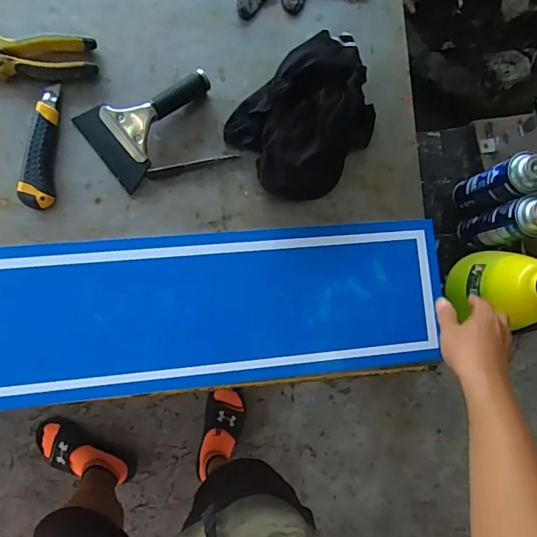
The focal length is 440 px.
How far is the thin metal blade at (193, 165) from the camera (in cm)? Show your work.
Edges: (146, 174), (240, 157)
True size across the line of sight: about 13.1 cm
Size in pixels = sqrt((240 - 146)^2 + (174 - 157)^2) = 96 px
Distance = focal length * true size / size in pixels = 440 * 13.1 / 96 = 60.0 cm
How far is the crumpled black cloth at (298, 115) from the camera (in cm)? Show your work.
Edges: (366, 68), (258, 181)
True size across the line of sight: about 21.2 cm
Size in pixels = sqrt((366 - 258)^2 + (181 - 68)^2) = 156 px
Distance = focal length * true size / size in pixels = 440 * 21.2 / 156 = 59.8 cm
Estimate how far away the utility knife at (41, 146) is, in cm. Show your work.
Edges: (48, 86), (41, 210)
True size across the line of sight: about 16.2 cm
Size in pixels = sqrt((48 - 41)^2 + (210 - 86)^2) = 124 px
Distance = focal length * true size / size in pixels = 440 * 16.2 / 124 = 57.5 cm
